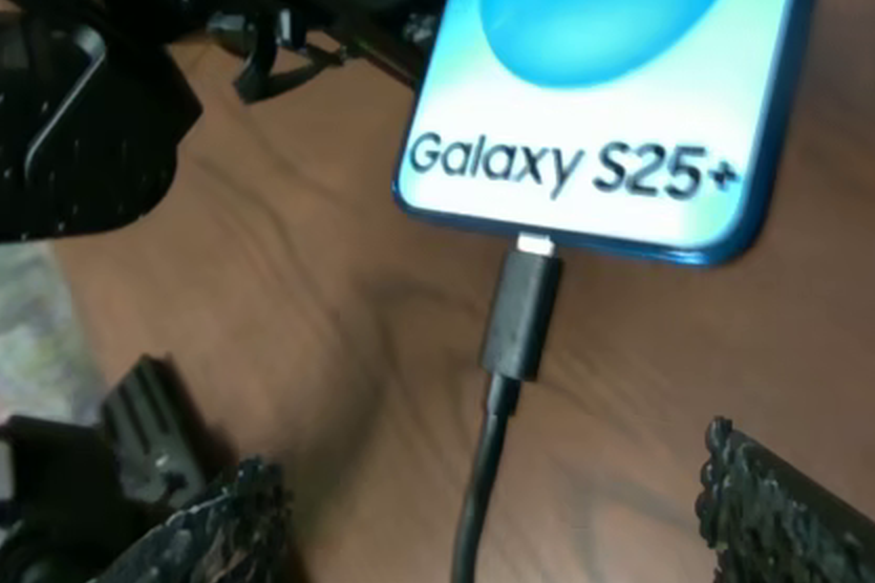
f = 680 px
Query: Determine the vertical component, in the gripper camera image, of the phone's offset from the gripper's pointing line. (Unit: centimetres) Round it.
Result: 5 up
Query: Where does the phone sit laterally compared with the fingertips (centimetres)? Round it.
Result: 2 to the right
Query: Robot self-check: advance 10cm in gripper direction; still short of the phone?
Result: No
